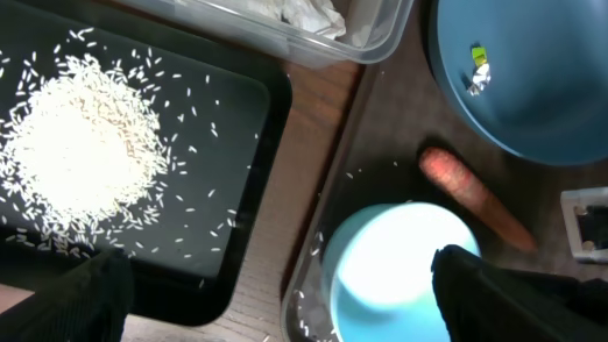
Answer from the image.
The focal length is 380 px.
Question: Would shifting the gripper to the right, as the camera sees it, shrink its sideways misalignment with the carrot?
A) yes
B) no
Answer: A)

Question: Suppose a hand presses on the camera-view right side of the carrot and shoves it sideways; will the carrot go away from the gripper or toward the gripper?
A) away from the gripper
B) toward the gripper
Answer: B)

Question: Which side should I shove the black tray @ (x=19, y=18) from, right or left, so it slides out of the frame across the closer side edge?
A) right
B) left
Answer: A)

